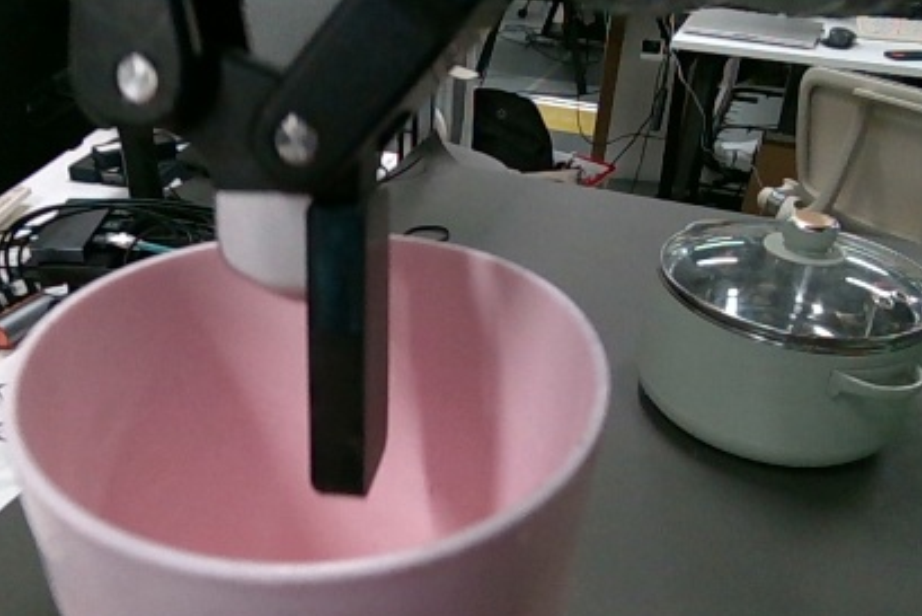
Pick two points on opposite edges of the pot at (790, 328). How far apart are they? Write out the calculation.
Real span: about 21.4 cm
Opposite edges: (759, 458), (819, 215)
Apparent span = sqrt((819 - 759)^2 + (458 - 215)^2) = 250 px
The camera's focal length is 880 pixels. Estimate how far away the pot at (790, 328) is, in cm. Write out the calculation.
Distance from the camera = focal length * real span / apparent span = 880 * 21.4 / 250 = 75.3 cm
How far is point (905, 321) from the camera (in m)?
0.703
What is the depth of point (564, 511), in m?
0.088
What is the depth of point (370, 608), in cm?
7.5
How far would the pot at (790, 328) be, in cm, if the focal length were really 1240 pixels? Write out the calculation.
Distance from the camera = focal length * real span / apparent span = 1240 * 21.4 / 250 = 106.1 cm
